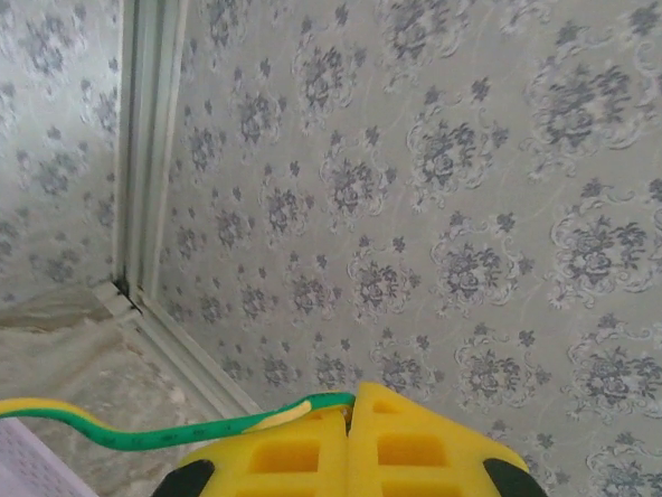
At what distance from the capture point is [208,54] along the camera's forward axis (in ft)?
1.312

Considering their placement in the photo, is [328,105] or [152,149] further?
[152,149]

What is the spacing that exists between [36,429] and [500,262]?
44.3 centimetres

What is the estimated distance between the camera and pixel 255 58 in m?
0.369

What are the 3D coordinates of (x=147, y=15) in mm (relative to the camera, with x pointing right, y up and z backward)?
(-166, 211, -395)

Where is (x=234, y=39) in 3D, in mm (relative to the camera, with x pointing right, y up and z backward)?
(-83, 180, -376)

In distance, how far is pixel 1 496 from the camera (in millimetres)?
367

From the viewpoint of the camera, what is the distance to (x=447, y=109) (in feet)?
0.937

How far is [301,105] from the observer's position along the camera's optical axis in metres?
0.357

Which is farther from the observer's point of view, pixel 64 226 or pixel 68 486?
pixel 64 226

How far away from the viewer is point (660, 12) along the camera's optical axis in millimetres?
207

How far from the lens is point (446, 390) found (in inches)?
14.32

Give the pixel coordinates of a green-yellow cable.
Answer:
(152, 439)

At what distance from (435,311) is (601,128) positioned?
6.81 inches

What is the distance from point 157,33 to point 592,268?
408 mm

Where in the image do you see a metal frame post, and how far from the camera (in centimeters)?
(151, 134), 46.5 centimeters

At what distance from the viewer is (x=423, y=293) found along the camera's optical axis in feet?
1.135

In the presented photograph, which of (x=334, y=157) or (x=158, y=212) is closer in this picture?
(x=334, y=157)

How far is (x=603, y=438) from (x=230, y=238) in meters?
0.373
